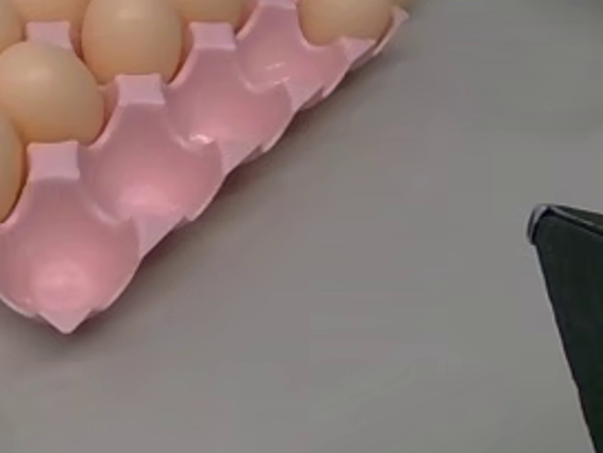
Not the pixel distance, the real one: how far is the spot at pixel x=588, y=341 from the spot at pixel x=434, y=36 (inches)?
~12.9 inches
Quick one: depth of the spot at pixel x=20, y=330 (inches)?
~10.1 inches
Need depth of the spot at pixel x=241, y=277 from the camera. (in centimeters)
~29.1 centimeters
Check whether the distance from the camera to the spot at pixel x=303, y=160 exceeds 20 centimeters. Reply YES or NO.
YES
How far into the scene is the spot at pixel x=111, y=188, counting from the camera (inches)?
~11.0 inches
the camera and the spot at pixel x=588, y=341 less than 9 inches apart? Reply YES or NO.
YES
